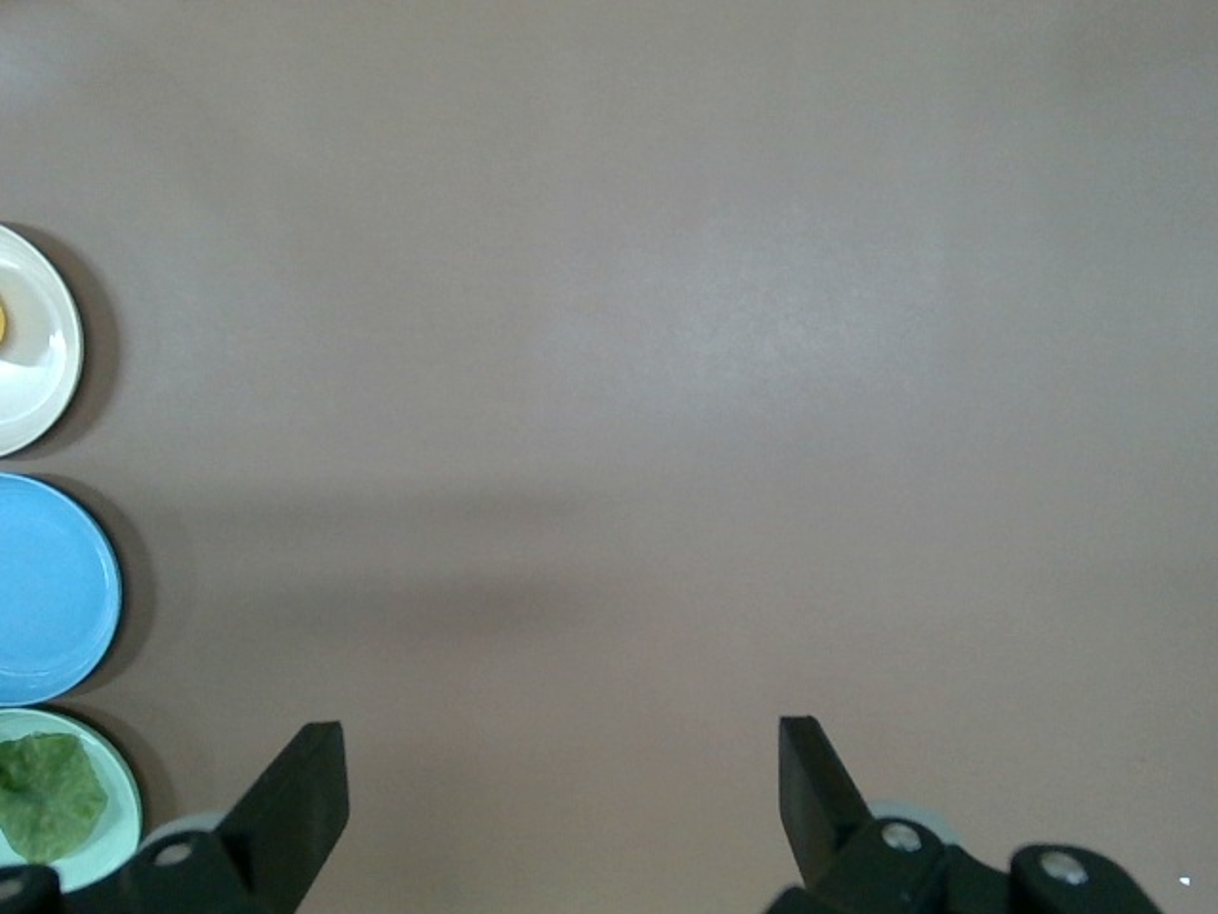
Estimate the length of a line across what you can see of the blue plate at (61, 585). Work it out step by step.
Actual span ≈ 17.2 cm
Opposite edges: (60, 492), (60, 694)
Span in the image = 694 - 492 = 202 px
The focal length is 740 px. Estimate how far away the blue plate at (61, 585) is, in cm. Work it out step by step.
Distance from the camera = focal length × actual span / span in the image = 740 × 17.2 / 202 = 63.0 cm
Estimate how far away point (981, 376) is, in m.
0.600
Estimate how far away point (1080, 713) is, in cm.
62.3
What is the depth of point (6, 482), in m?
0.606
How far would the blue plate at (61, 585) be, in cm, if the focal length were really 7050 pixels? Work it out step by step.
Distance from the camera = focal length × actual span / span in the image = 7050 × 17.2 / 202 = 600.3 cm
